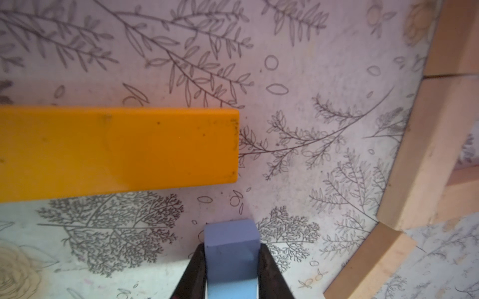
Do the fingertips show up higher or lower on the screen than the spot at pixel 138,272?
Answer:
higher
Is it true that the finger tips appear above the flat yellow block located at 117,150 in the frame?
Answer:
no
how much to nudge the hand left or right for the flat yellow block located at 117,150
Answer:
left 1.6 inches
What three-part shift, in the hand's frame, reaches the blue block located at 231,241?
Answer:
left 0.0 inches, up 0.7 inches and back 0.3 inches
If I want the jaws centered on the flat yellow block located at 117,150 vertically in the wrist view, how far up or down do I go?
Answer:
up 2.5 inches
